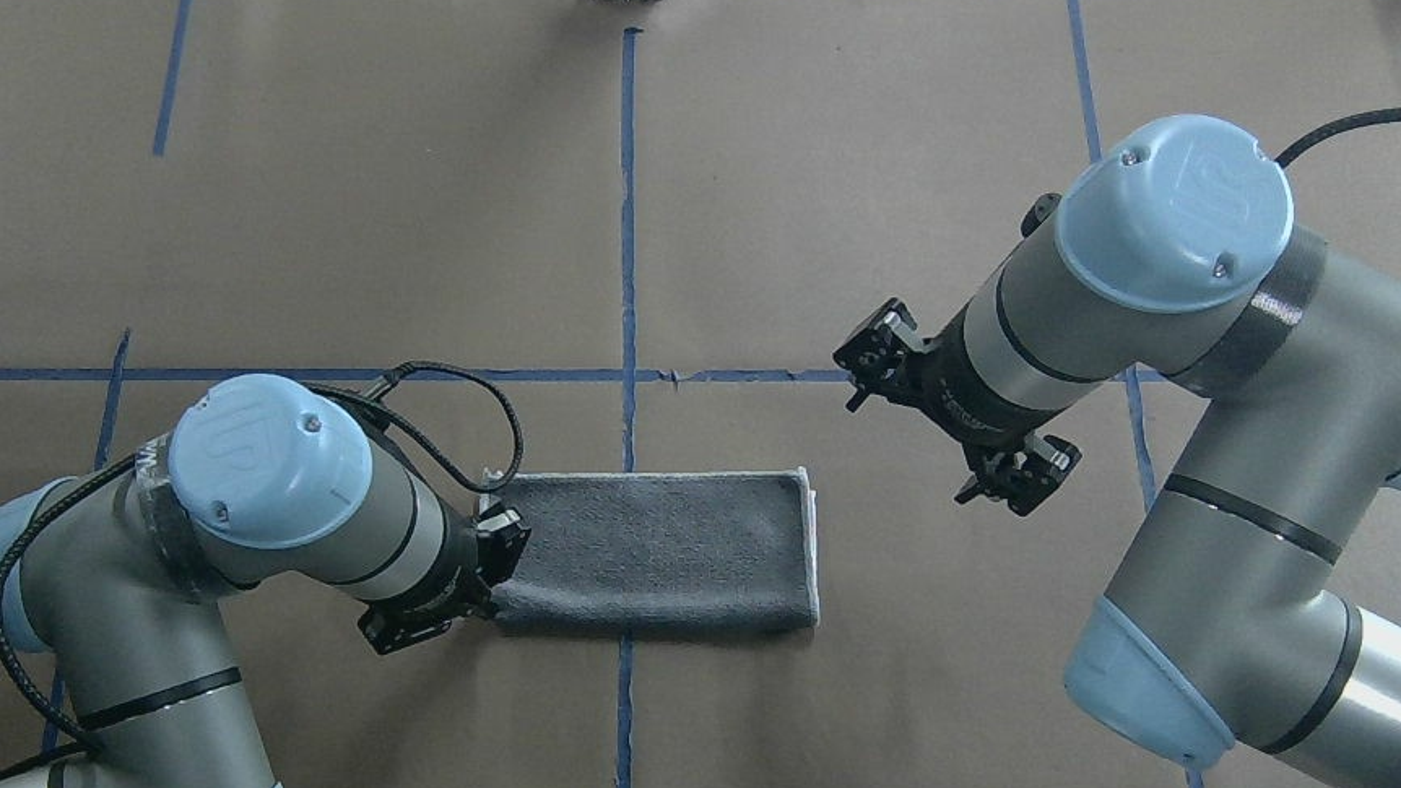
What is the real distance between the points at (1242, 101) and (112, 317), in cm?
97.2
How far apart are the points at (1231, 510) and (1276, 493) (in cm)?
1.8
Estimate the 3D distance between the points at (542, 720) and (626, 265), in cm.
37.7
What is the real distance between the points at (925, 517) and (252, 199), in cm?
61.0
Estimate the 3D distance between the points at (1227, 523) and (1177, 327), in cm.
8.4
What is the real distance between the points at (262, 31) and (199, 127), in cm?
11.5
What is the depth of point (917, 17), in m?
1.03
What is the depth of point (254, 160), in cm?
96.6
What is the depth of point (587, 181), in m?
0.96
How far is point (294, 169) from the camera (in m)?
0.96
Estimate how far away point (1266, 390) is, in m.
0.47
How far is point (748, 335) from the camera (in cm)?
91.2
